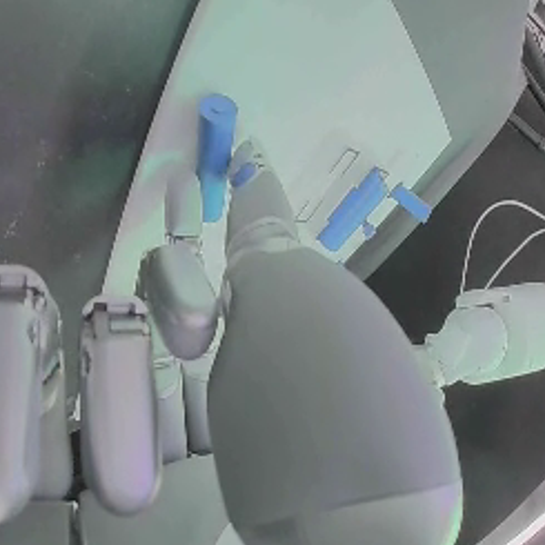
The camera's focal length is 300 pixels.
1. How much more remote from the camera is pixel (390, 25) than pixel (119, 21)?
It's 66 millimeters farther away.
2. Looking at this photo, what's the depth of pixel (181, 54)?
Looks like 89 millimeters.
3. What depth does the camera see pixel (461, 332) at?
The depth is 391 millimeters.
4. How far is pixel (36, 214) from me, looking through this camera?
Approximately 95 millimeters.
